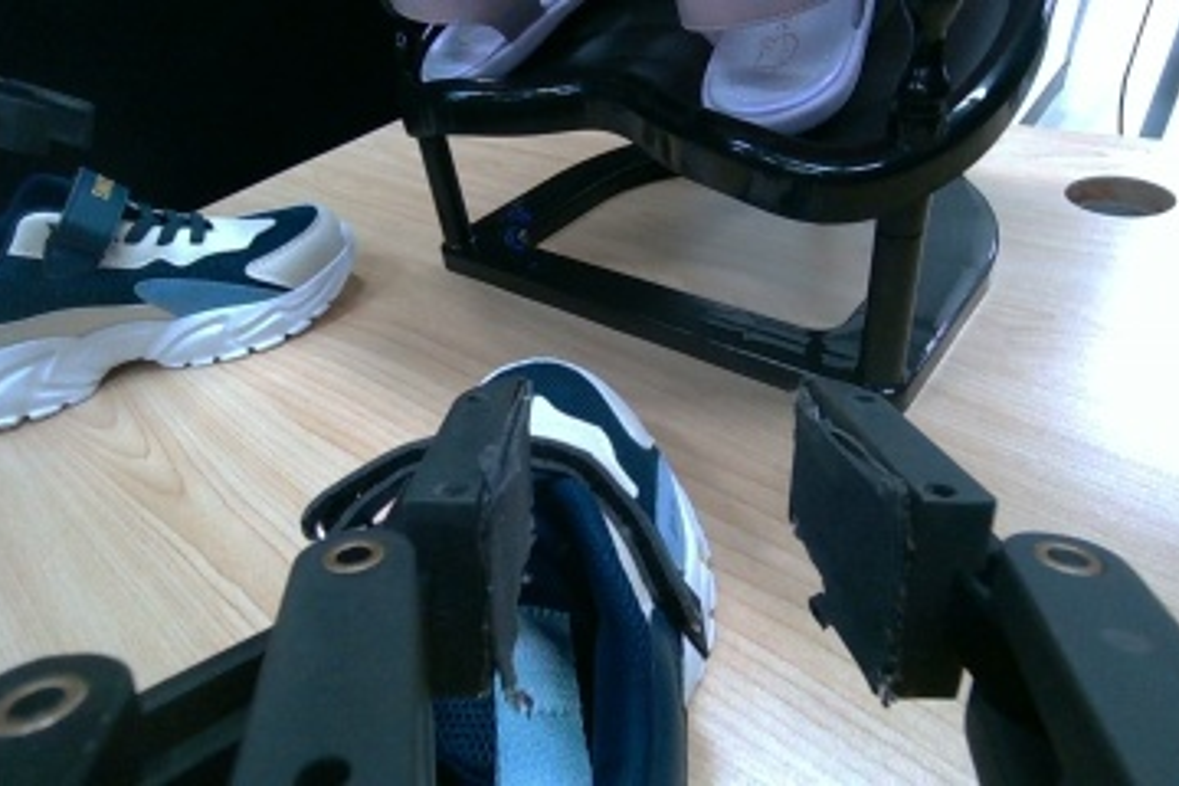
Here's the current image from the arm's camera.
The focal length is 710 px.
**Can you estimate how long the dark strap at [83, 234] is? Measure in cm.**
4.9 cm

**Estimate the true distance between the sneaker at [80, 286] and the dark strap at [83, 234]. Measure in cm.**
2.6 cm

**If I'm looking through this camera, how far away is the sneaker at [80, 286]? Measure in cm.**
33.0 cm

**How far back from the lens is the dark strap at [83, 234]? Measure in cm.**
32.0 cm

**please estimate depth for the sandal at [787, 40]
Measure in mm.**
240 mm

